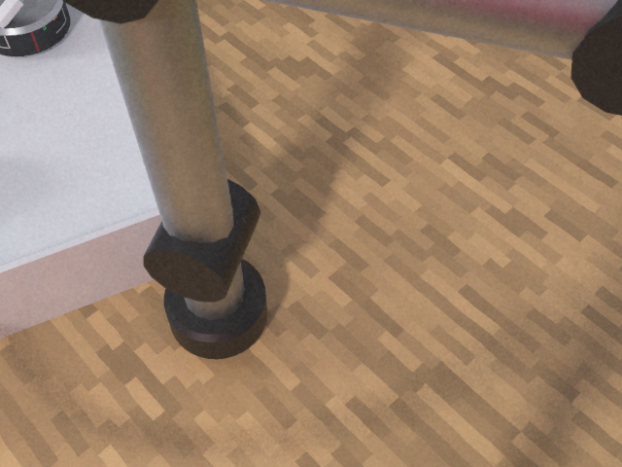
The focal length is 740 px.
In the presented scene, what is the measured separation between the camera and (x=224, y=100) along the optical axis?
0.668m

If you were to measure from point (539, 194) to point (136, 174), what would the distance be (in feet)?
1.093

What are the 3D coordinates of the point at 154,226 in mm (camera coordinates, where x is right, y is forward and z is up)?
(-109, 512, 5)

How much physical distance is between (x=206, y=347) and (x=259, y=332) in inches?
1.59

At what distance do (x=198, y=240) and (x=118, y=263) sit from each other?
12.7cm

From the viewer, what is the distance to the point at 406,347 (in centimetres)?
53.3

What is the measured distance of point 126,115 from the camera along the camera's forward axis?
0.653 metres

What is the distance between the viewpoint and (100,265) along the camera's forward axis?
519 mm

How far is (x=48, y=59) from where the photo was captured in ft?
2.271

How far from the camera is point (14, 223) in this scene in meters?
0.587

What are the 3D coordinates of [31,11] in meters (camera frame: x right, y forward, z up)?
(-0.260, 0.678, 0.206)

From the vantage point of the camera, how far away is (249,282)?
0.521 meters

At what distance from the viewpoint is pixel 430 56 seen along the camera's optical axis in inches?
27.61

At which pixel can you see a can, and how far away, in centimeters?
(24,27), 66.7 centimeters

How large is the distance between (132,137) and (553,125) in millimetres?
367
